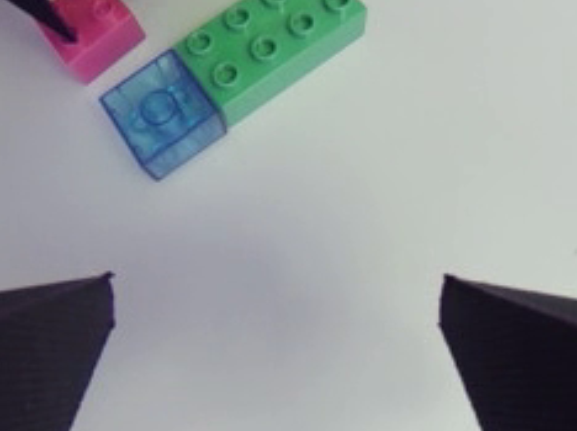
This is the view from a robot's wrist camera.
the translucent blue brick located at (x=161, y=109) how wide
No need to be exact.
3 centimeters
how far away is the translucent blue brick located at (x=161, y=109) from the camera in this shot
Options: 6 centimeters | 18 centimeters | 33 centimeters | 10 centimeters
18 centimeters
